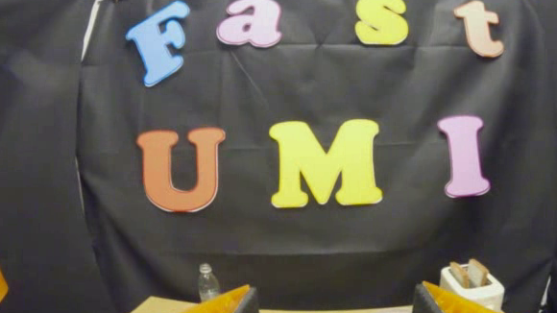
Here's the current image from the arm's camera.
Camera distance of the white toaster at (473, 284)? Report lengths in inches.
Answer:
Maybe 24.2 inches.
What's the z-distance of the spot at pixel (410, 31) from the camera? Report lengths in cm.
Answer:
The spot at pixel (410, 31) sits about 99.2 centimeters away.
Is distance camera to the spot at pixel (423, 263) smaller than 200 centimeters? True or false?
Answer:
True
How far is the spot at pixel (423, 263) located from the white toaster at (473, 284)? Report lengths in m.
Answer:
Just about 0.273 meters.
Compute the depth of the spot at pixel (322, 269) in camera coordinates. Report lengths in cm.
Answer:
It's 92.5 centimeters away.
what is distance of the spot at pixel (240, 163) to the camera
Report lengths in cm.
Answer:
The depth is 100.2 centimeters.
